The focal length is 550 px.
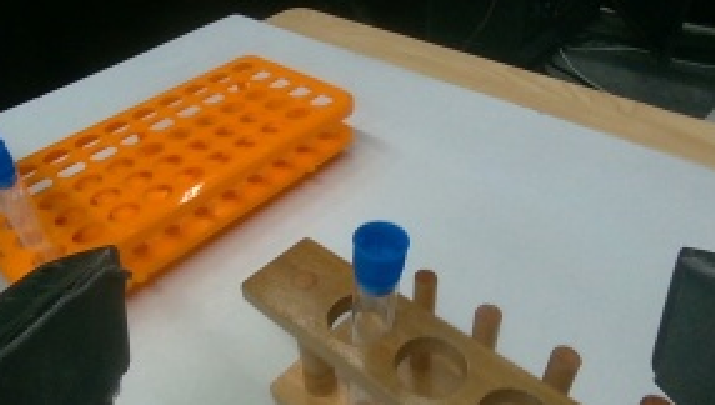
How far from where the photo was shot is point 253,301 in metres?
0.199

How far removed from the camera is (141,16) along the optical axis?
1248 millimetres

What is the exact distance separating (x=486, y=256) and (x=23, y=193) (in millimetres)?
248

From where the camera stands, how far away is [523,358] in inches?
10.53

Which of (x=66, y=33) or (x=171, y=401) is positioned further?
(x=66, y=33)

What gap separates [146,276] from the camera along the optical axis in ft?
1.001

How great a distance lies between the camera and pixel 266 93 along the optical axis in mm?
401

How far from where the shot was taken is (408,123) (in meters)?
0.445

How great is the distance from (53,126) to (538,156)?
0.414 meters

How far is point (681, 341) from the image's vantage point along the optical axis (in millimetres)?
80

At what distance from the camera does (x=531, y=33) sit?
176.0 centimetres

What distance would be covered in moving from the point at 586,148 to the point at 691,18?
1.984m

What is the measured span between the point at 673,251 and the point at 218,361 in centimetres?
26.4

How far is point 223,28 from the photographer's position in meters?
0.631

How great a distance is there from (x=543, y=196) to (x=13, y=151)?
42.8 cm

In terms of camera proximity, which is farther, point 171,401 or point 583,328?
point 583,328

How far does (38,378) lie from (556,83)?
0.529m

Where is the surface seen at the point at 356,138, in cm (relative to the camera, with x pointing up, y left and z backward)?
(5.0, 0.1, -43.2)

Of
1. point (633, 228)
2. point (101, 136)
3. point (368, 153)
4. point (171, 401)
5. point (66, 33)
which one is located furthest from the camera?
point (66, 33)

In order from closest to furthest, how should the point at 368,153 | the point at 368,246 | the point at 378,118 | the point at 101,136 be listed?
the point at 368,246, the point at 101,136, the point at 368,153, the point at 378,118

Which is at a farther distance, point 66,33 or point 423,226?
point 66,33

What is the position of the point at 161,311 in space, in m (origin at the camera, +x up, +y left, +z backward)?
(-0.062, 0.113, -0.304)

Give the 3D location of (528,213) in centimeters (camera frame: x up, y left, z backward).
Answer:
(-0.8, -10.9, -35.1)
